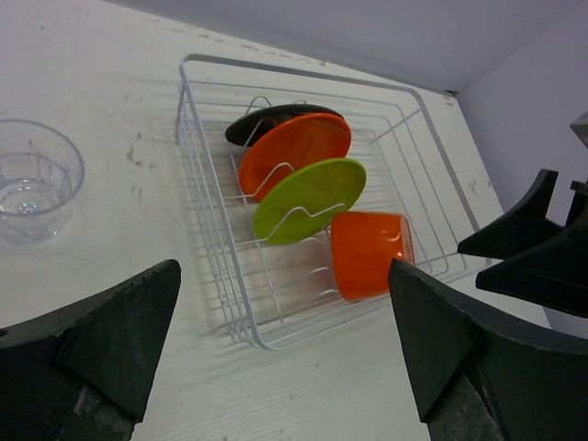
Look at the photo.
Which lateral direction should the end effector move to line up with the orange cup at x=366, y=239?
Right.
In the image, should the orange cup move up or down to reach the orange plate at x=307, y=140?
Up.
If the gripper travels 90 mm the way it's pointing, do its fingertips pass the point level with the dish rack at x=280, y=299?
Nope.
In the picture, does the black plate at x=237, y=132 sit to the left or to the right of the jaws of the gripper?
Left.
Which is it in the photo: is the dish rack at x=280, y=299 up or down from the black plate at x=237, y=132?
Down.
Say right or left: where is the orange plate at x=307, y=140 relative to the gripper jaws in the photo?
Right.
